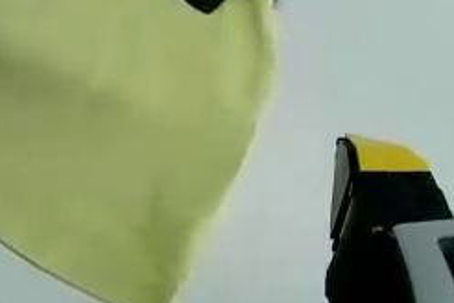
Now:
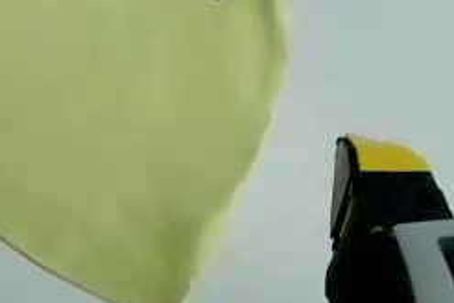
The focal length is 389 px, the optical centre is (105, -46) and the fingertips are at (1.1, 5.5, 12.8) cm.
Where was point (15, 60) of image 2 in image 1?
[10, 67]
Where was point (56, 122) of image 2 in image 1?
[49, 128]
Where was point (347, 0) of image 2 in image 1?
[336, 13]
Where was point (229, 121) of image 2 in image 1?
[217, 128]
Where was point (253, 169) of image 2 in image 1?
[240, 175]
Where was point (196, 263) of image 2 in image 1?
[184, 268]
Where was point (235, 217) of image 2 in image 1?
[223, 222]
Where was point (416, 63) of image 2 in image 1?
[405, 73]
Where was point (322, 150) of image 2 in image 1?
[309, 158]
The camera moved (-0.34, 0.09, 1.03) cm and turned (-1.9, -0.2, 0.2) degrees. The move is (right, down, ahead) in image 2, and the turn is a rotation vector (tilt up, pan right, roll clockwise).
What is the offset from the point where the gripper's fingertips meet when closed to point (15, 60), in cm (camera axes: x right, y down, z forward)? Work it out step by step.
Same point in image 1: (10, 67)
Lens distortion: small
Corrected for the turn = (10, 67) rotated by (1.9, 0.2, -0.2) degrees = (13, 53)
Parallax in y = 53 − 60 = -7 px, too small to triangulate
Depth ≈ 24.1 cm
Right of the camera ≈ -5.8 cm
Down from the camera ≈ 6.8 cm
Offset = (right, down, depth) − fingertips = (-5.8, 6.8, 24.1) − (1.1, 5.5, 12.8) = (-6.9, 1.3, 11.3) cm
Between the fingers? no
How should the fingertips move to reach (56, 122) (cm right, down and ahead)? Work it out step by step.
Same point in image 1: (49, 128)
Lens distortion: too large to triangulate
Depth ≈ 20.6 cm
Right of the camera ≈ -2.8 cm
Down from the camera ≈ 9.6 cm
Offset = (right, down, depth) − fingertips = (-2.8, 9.6, 20.6) − (1.1, 5.5, 12.8) = (-3.9, 4.1, 7.8) cm
Between the fingers? no
